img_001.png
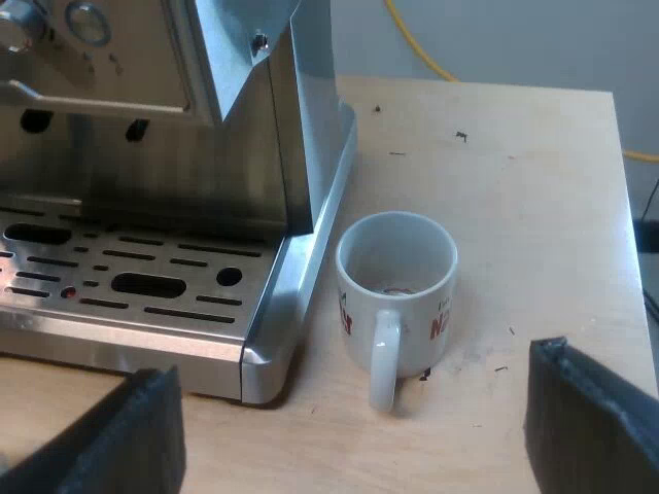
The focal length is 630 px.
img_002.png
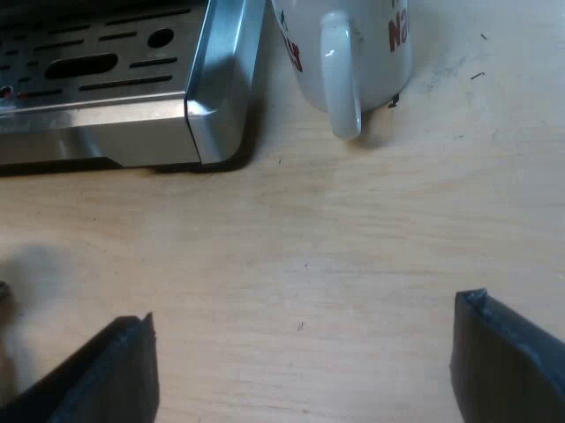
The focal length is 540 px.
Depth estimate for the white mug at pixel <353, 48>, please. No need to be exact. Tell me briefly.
Estimated at 32 cm.

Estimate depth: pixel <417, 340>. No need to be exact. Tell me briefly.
Approximately 28 cm.

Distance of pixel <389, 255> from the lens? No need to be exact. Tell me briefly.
Looks like 31 cm.

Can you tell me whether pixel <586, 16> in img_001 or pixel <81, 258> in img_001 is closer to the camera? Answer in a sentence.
Pixel <81, 258> in img_001 sits closer.

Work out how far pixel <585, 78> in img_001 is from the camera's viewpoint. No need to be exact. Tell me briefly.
About 140 cm.

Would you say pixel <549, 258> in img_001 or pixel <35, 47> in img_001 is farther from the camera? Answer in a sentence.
The more distant is pixel <549, 258> in img_001.

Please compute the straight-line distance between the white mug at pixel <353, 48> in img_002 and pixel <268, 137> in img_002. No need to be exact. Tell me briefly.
Approximately 9 cm.

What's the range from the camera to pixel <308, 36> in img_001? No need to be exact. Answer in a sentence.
The camera is 43 cm from pixel <308, 36> in img_001.

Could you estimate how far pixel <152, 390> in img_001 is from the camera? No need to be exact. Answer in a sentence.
It's roughly 10 cm from the lens.

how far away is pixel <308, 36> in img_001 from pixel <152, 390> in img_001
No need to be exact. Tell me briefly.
Around 38 cm, point to point.

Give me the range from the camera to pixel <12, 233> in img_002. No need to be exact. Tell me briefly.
Roughly 38 cm from the viewpoint.

